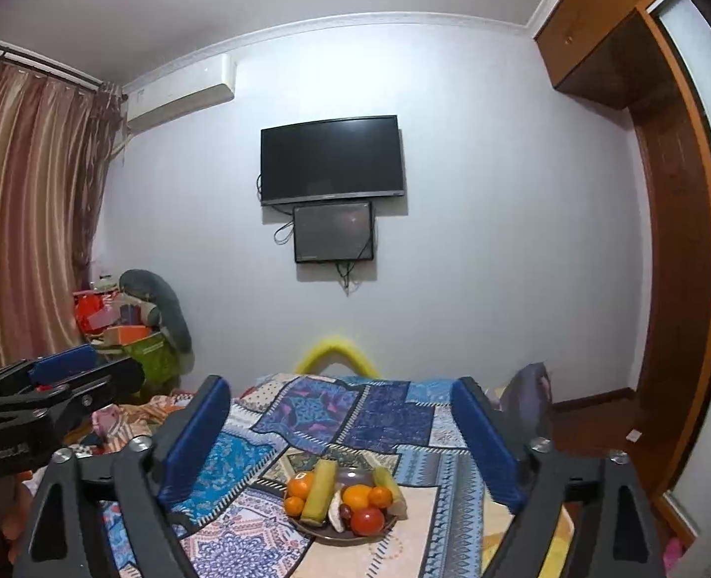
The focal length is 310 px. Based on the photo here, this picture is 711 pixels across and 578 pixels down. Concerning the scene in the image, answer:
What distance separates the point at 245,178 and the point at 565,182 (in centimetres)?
181.0

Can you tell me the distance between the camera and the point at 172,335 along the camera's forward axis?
1535mm

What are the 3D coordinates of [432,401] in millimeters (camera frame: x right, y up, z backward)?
(202, -286, -740)

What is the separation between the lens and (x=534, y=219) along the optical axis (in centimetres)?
142.6

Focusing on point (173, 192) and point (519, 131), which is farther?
point (173, 192)

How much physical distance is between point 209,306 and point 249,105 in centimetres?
121.5

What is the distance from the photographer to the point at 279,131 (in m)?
1.438

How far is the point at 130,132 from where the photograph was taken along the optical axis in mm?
1585

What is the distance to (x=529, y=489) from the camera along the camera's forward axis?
66 millimetres

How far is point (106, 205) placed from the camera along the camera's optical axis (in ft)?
5.390

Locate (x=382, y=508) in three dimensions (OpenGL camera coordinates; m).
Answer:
(0.046, -0.329, -0.378)

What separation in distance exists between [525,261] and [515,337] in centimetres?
41.0

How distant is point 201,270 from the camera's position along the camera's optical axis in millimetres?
1615

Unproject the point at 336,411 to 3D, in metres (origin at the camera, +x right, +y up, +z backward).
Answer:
(-0.046, -0.315, -0.751)

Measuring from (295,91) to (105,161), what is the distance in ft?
4.801

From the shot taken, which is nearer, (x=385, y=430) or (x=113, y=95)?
(x=385, y=430)

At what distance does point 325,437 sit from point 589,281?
66.29 inches

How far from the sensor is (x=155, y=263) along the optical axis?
1636 mm

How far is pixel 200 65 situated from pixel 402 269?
5.774 feet

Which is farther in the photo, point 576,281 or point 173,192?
point 173,192

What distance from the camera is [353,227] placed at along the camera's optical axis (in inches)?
57.01
